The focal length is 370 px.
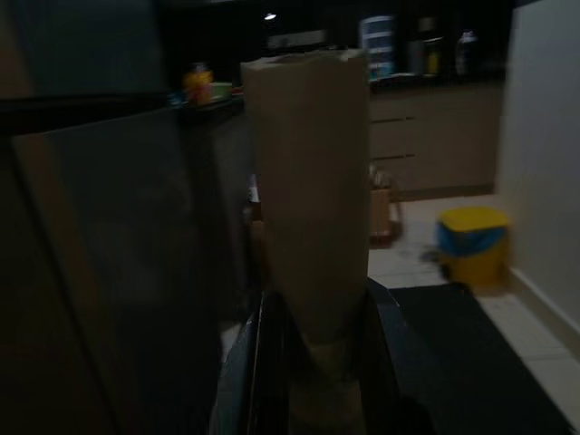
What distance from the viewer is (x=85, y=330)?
528 mm

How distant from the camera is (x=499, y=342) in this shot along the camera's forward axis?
1016 mm

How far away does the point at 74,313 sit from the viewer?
51.5 centimetres

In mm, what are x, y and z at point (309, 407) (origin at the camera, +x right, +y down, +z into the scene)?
(5, 48, 91)

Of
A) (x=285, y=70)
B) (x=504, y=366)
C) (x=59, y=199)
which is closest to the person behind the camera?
(x=285, y=70)

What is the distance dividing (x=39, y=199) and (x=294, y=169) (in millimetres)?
492

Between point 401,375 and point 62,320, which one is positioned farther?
point 62,320

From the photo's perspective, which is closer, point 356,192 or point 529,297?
point 356,192

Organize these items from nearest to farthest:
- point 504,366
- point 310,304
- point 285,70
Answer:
1. point 285,70
2. point 310,304
3. point 504,366

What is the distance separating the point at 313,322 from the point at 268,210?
0.100 feet

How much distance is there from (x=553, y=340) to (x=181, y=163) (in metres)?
1.092

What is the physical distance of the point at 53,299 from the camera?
504mm

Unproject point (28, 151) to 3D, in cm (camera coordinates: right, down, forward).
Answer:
(-30.7, -7.2, 43.3)

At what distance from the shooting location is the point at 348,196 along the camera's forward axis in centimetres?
7.7

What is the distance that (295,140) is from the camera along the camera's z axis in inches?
2.74

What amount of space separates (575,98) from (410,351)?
3.569 ft

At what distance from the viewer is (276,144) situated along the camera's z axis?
69 millimetres

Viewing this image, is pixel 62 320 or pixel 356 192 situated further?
pixel 62 320

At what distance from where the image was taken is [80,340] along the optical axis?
532 mm

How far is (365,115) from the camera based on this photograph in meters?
0.074

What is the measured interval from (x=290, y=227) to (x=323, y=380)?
4.1cm

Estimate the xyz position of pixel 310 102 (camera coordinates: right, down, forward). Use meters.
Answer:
(0.004, -0.020, 0.067)
